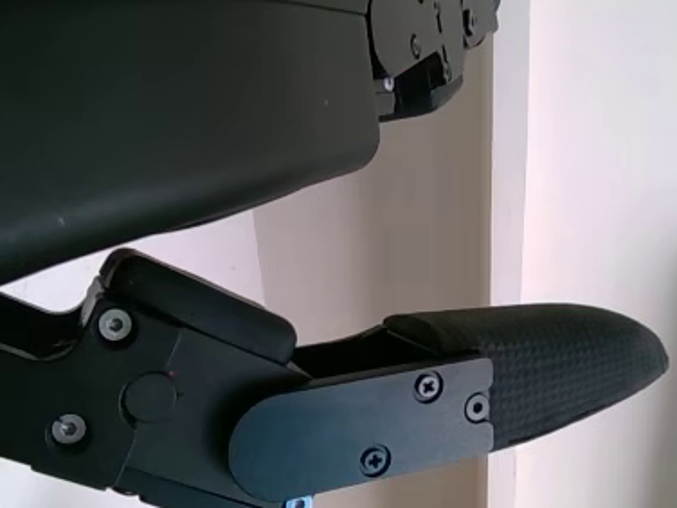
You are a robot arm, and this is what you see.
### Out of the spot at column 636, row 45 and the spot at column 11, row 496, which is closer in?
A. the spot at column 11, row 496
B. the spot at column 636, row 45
A.

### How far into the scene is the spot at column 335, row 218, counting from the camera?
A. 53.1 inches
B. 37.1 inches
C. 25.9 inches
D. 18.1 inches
C.

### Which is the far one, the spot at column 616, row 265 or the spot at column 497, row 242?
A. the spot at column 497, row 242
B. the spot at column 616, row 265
B.

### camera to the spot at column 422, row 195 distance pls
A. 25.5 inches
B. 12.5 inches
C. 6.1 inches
A.

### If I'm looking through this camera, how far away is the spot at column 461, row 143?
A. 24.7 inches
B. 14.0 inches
A.

